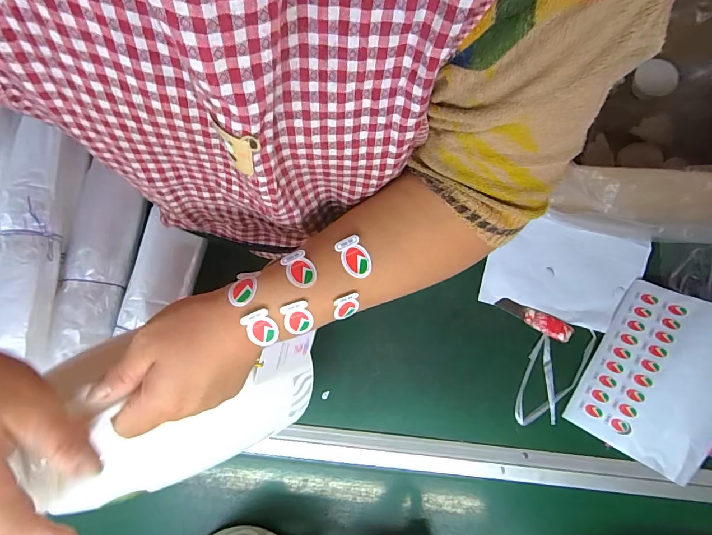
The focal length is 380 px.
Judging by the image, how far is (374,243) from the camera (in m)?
0.26

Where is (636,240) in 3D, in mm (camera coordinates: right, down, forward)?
(424, -40, 572)

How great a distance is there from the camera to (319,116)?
0.691 feet

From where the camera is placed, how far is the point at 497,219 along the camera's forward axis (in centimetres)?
26.5

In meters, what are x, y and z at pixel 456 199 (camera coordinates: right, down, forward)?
(0.069, -0.047, 0.261)

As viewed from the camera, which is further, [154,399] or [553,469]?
[553,469]

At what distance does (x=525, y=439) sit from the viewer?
50.6 cm

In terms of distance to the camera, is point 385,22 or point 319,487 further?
point 319,487

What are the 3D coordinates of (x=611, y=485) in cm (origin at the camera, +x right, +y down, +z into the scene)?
(34.2, 29.3, 50.5)

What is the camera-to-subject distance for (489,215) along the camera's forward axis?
0.26 m

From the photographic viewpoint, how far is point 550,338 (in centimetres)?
53.2

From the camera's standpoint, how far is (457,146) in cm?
24.1

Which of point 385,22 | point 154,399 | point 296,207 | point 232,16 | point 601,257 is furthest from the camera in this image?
point 601,257

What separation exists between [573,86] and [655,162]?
862mm

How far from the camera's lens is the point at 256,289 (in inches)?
9.79

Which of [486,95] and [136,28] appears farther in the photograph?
[486,95]

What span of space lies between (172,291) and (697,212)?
2.374 ft

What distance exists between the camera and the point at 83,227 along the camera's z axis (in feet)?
1.62

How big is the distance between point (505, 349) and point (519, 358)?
0.02m

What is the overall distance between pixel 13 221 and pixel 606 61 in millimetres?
589

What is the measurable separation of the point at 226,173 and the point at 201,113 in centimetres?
6.1

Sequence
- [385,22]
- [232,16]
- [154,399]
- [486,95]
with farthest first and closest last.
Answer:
[154,399] > [486,95] > [385,22] > [232,16]

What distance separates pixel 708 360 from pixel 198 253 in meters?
0.68
